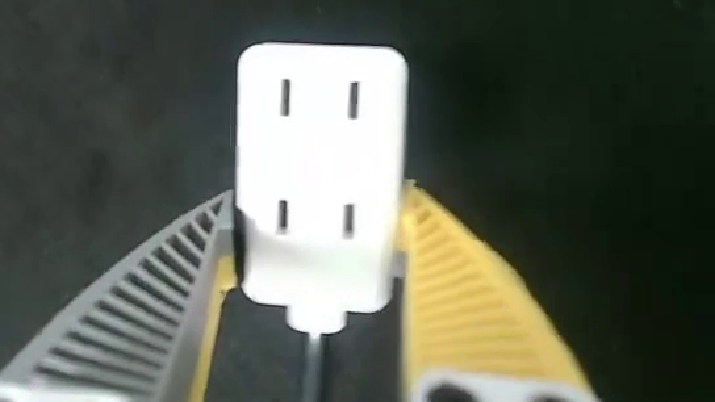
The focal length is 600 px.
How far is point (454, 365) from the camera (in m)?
0.082
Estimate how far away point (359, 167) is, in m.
0.113
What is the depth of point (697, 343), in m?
0.145
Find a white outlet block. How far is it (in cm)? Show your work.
Position in the image: (322, 108)
Edge pixels: (315, 332), (323, 45)
Apparent size = √((323 − 315)² + (332 − 45)²) = 287 px
Actual size ≈ 5.7 cm
Distance from the camera = focal length × actual size / apparent size = 600 × 5.7 / 287 = 11.9 cm
